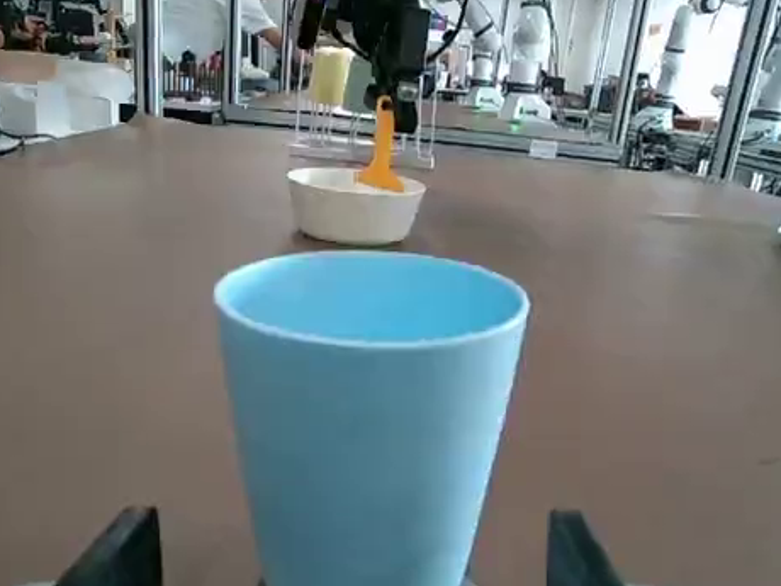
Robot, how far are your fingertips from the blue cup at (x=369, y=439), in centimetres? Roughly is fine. 3 centimetres
